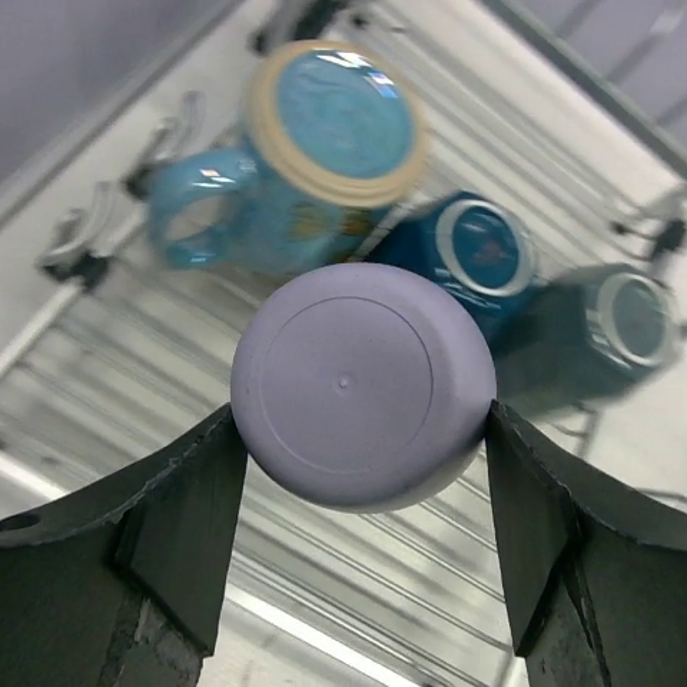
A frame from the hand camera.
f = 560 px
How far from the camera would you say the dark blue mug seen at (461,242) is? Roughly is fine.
Approx. 246 millimeters.

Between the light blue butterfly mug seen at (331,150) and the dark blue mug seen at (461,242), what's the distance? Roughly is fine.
Approx. 68 millimeters.

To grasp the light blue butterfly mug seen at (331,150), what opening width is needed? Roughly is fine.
Approx. 72 millimeters.

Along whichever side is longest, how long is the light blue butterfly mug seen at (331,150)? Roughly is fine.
Approx. 136 millimeters.

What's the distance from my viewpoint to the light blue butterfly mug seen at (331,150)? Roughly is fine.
Approx. 229 millimeters.

